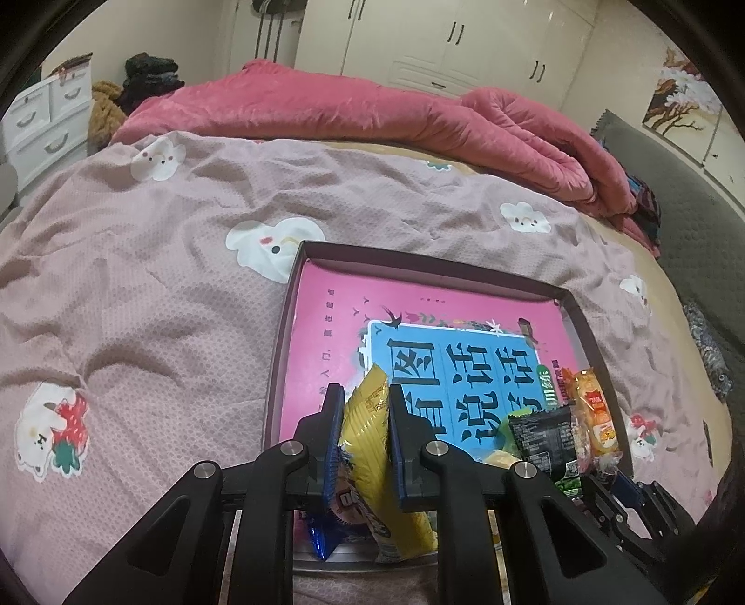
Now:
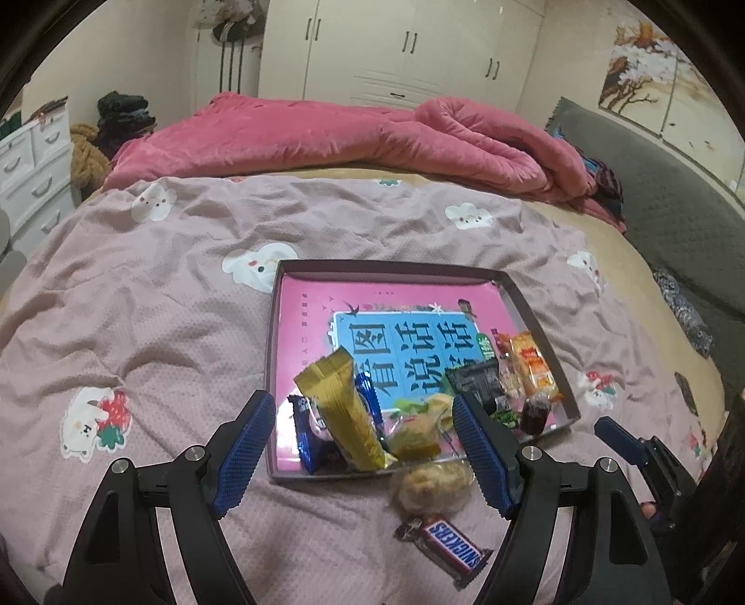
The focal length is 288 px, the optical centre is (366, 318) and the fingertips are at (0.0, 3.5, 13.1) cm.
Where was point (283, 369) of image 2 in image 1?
[293, 397]
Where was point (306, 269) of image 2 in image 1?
[336, 256]
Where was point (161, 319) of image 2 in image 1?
[139, 305]
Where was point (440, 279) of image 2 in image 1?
[499, 290]
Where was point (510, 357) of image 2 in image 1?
[577, 404]
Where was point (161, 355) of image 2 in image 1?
[131, 356]
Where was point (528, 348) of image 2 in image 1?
[593, 391]
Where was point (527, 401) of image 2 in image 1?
[594, 463]
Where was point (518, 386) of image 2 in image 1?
[585, 443]
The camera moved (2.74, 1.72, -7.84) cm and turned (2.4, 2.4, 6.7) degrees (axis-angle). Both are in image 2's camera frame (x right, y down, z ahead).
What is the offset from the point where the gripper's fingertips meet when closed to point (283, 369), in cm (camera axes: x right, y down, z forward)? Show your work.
Same point in image 1: (293, 397)
Lens distortion: small
With the camera's turn undone = (293, 397) rotated by (-2.4, -2.4, -6.7) degrees = (290, 420)
Shift in y = 420 − 369 = 51 px
Pixels from centre = 420 − 318 = 102 px
Depth = (focal length × move down − pixels from centre × move ahead) ÷ shift = (288 × 1.72 − 102 × (-7.84)) ÷ 51 = (495.36 − (-799.68)) ÷ 51 = 1295.04 ÷ 51 = 25.4 cm
Right of the camera ≈ -7.7 cm
Down from the camera ≈ 4.7 cm
From the fingertips = (right, down, depth) − fingertips = (-7.7, 4.7, 25.4) − (0.0, 3.5, 13.1) = (-7.7, 1.2, 12.3) cm
Between the fingers? no
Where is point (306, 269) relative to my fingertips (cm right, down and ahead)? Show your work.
Same point in image 1: (336, 256)
Lens distortion: too large to triangulate
Estimated depth ≈ 31.6 cm
Right of the camera ≈ -6.8 cm
Down from the camera ≈ -5.6 cm
From the fingertips = (right, down, depth) − fingertips = (-6.8, -5.6, 31.6) − (0.0, 3.5, 13.1) = (-6.8, -9.1, 18.5) cm
Between the fingers? no
